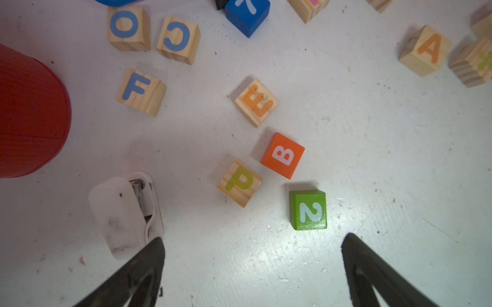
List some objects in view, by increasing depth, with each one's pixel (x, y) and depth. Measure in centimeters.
- wooden letter block: [140, 91], 14.9 cm
- wooden letter block: [240, 183], 15.0 cm
- wooden letter block: [129, 27], 15.0 cm
- wooden letter block: [308, 208], 15.1 cm
- wooden letter block: [178, 41], 15.2 cm
- wooden letter block: [256, 102], 15.3 cm
- wooden letter block: [283, 155], 15.3 cm
- wooden letter block: [425, 51], 16.1 cm

